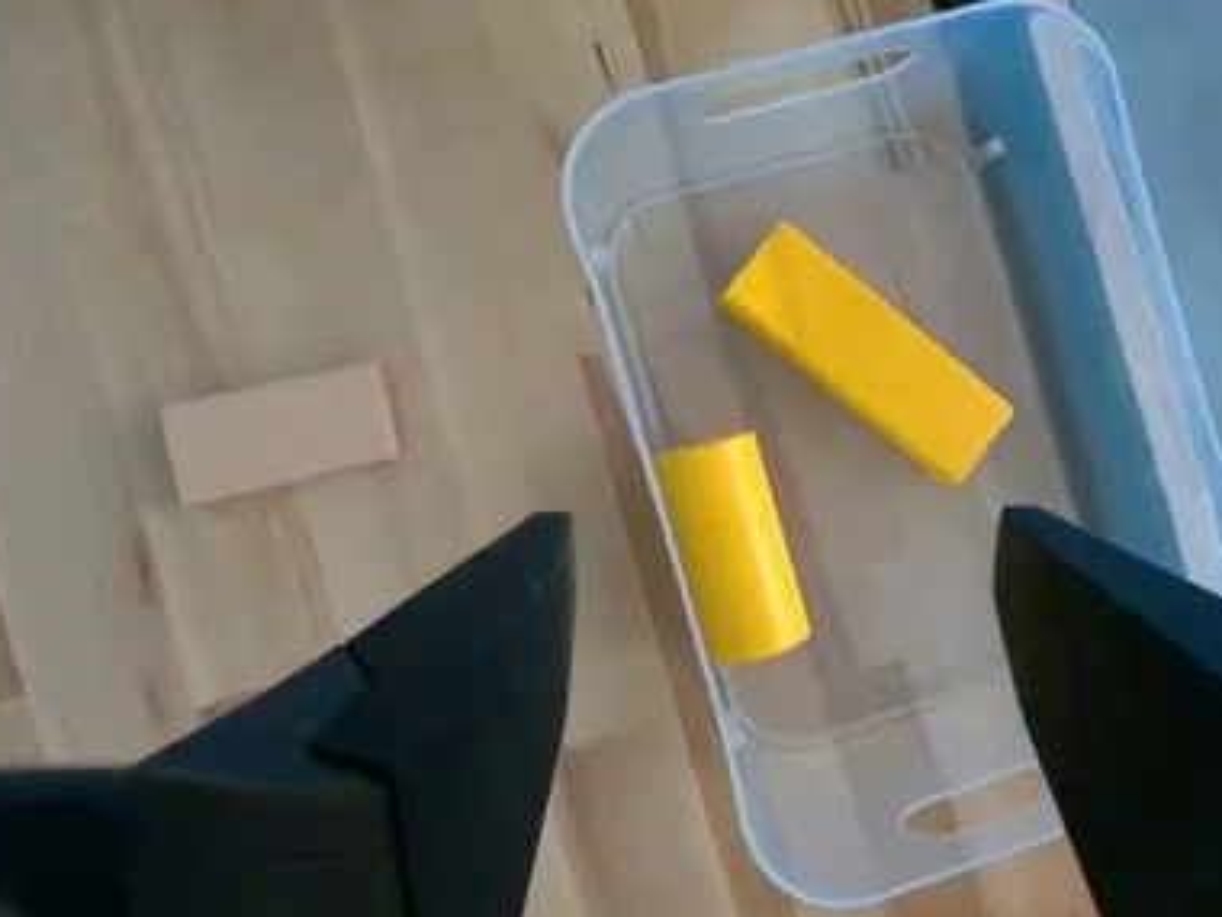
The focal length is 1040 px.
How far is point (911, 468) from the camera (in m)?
0.331
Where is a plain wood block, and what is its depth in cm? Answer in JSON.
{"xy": [281, 432], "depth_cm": 29.6}
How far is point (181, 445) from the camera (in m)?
0.292
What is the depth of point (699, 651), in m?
0.309
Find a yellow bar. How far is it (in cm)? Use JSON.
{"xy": [818, 316], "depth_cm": 30.7}
